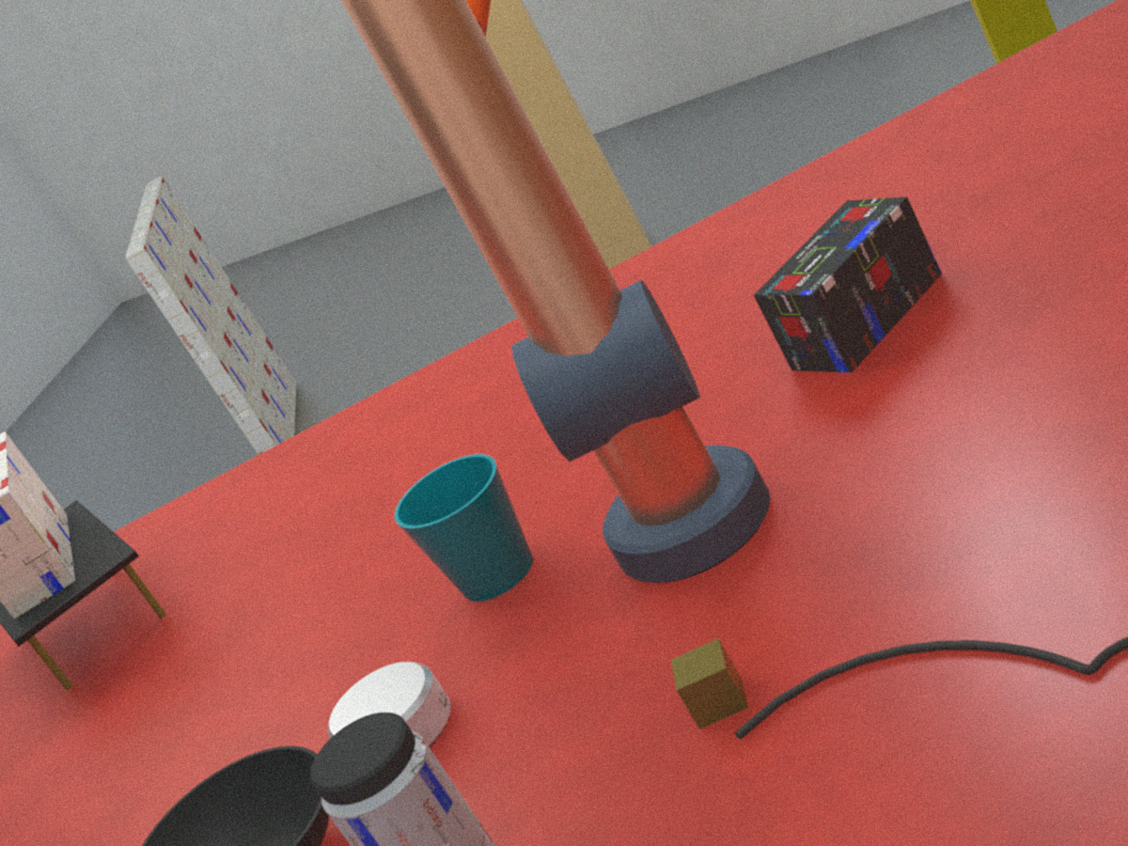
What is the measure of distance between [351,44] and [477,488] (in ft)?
11.75

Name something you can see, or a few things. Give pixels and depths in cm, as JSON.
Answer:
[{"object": "box", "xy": [849, 285], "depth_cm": 144.3}]

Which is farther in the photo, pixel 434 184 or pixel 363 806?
pixel 434 184

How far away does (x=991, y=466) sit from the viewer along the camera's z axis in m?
1.25

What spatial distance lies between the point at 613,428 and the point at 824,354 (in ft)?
0.82

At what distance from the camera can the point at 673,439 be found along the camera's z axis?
1302 mm

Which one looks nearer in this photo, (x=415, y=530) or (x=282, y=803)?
(x=282, y=803)

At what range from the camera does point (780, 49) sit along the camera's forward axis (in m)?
4.50

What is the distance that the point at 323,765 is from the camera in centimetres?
109.9

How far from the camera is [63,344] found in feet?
17.63

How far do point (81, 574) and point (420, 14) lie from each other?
702 millimetres

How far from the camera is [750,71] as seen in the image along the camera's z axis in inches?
179.59

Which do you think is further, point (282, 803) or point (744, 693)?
point (282, 803)

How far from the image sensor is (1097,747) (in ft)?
3.25

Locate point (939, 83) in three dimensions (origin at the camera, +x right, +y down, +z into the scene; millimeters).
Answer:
(797, -722, 3974)

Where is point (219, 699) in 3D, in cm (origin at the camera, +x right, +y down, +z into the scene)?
(-27.7, 22.3, 150.7)

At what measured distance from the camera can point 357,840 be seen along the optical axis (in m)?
1.09

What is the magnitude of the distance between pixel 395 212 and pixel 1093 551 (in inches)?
159.46
